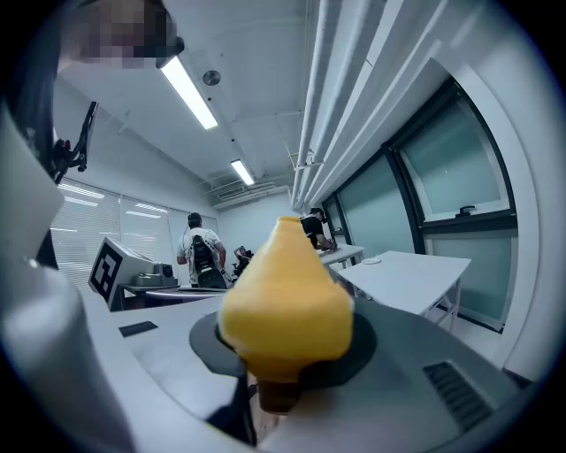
Operator: Can you tell how far the spot at (233,241) is from the camera, in feet? No need to be exact. Number only.
Robot: 15
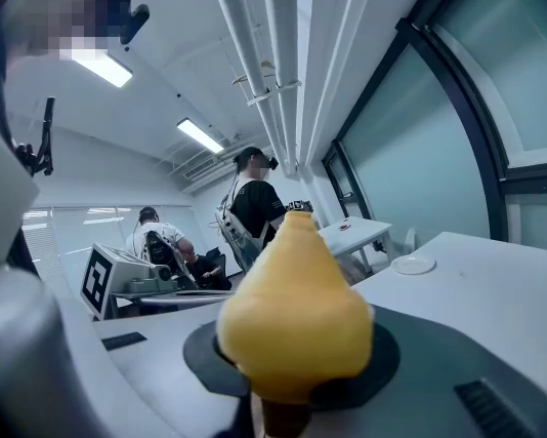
Operator: Can you tell how far the spot at (341,146) is from the camera, in feet? No need to be exact. Number only.
Robot: 6
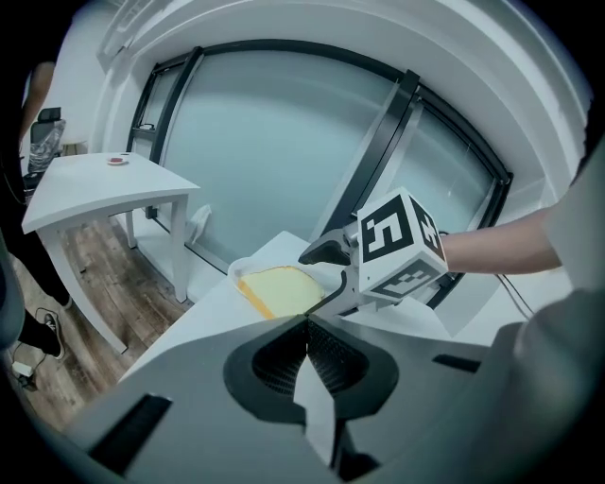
Operator: Can you tell how far the spot at (353,214) is from the camera, in feet? No need to be exact. Number only.
Robot: 2
